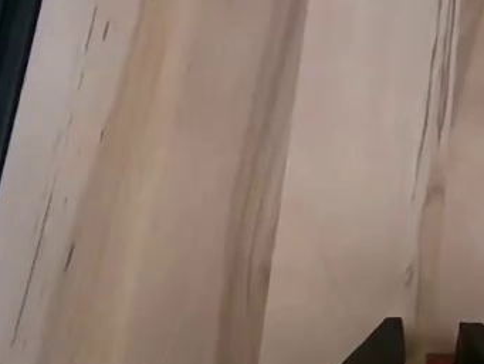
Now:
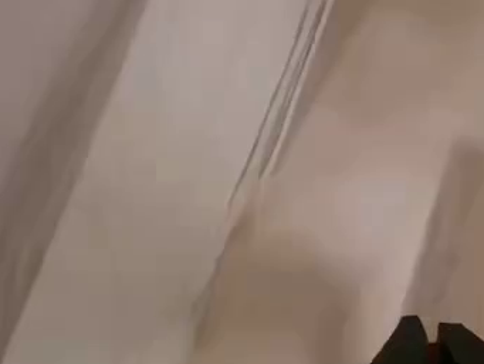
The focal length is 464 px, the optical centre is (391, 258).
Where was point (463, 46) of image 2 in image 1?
out of view
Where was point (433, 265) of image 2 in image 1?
out of view
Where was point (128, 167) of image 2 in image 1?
[315, 125]
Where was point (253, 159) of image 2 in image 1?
[432, 80]
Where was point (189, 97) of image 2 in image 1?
[354, 42]
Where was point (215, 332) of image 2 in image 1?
[437, 267]
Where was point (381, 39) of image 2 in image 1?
out of view
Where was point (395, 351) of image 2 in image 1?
on the gripper
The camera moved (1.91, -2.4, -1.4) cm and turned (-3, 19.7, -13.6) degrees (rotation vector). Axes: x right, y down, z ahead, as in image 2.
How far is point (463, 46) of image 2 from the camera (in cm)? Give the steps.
In image 1: out of view, so can't triangulate
Depth by eye ≈ 13.5 cm
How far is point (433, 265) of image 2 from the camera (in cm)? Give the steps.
In image 1: out of view, so can't triangulate
Depth by eye ≈ 12.9 cm
